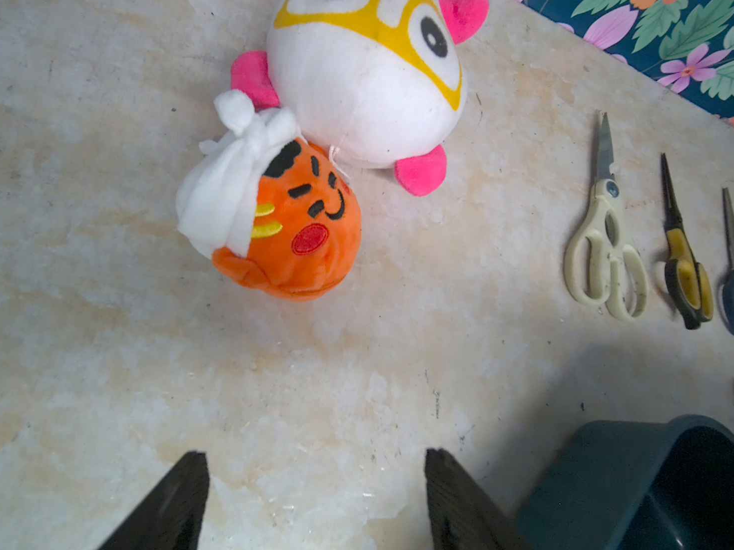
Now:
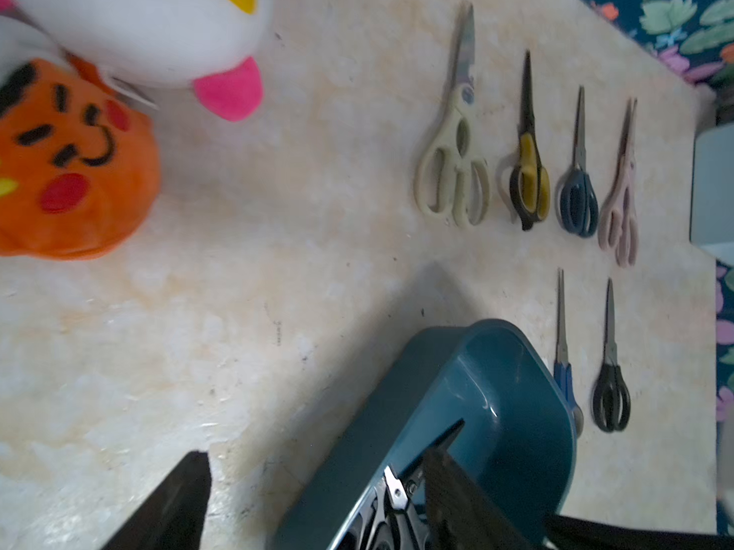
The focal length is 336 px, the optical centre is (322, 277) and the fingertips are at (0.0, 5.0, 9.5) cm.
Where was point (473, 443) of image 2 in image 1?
out of view
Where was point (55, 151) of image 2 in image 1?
[311, 204]
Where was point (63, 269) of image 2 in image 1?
[262, 311]
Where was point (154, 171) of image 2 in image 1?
[360, 231]
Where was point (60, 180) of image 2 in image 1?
[310, 228]
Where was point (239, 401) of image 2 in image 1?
[398, 474]
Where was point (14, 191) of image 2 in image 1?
[278, 233]
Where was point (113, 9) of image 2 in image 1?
[367, 101]
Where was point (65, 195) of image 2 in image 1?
[311, 240]
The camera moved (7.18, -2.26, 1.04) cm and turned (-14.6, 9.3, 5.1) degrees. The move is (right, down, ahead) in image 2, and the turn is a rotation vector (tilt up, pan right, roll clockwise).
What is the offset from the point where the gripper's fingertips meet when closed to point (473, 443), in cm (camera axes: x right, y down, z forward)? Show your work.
Match in image 1: out of view, so can't triangulate
Estimated depth ≈ 30.0 cm
Right of the camera ≈ 13.5 cm
Down from the camera ≈ 14.0 cm
Offset = (right, down, depth) - fingertips = (13.5, 14.0, 30.0) - (0.0, 5.0, 9.5) = (13.5, 9.0, 20.5) cm
Would closing now pinch that exact spot? no
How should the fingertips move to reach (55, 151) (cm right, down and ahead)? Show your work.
Match in image 1: (311, 204)
Lens distortion: small
With the camera's turn undone = (311, 204) rotated by (14.6, -9.3, -5.1) degrees = (240, 108)
Shift in x = 240 - 55 = 185 px
Pixels from centre = 240 - 322 = -82 px
Depth = (focal length × move right - pixels from centre × move ahead) / shift = (336 × 7.18 - (-82) × 1.04) / 185 = (2412.48 - (-85.28)) / 185 = 2497.76 / 185 = 13.5 cm
Right of the camera ≈ -10.7 cm
Down from the camera ≈ -4.8 cm
Offset = (right, down, depth) - fingertips = (-10.7, -4.8, 13.5) - (0.0, 5.0, 9.5) = (-10.7, -9.8, 4.0) cm
Would closing now pinch that exact spot? no
